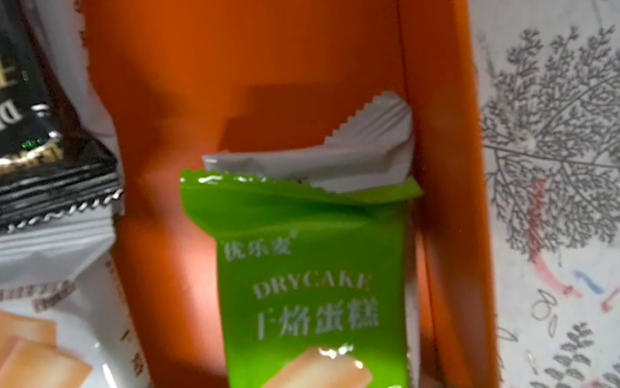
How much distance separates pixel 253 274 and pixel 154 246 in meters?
0.042

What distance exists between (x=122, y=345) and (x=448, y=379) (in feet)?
0.283

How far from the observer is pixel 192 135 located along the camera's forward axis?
5.30 inches

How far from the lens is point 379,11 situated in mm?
127

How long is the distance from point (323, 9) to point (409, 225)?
56 millimetres

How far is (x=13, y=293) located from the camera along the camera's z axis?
0.370ft

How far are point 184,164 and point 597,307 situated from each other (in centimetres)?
13.1

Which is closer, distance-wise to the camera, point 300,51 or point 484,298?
point 484,298

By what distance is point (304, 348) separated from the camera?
0.121 m

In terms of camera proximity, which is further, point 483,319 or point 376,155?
point 376,155

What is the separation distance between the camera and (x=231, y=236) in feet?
0.377

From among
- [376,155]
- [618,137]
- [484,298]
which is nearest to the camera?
[484,298]

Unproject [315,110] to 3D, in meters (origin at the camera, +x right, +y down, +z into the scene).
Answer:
(0.001, -0.022, 0.134)

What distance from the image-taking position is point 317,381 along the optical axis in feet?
0.403

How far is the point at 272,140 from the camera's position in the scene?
13.6 cm

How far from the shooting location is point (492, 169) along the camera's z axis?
142 millimetres

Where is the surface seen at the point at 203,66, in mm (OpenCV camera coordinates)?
(-29, -32, 129)

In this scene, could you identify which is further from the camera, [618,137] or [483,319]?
[618,137]

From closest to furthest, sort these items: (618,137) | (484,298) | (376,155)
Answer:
(484,298), (376,155), (618,137)

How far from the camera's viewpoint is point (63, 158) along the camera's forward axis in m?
0.108

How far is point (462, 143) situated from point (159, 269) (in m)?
0.096

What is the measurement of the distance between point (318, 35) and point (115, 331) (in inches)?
3.37

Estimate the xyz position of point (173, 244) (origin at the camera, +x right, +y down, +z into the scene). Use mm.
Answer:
(-39, 13, 143)
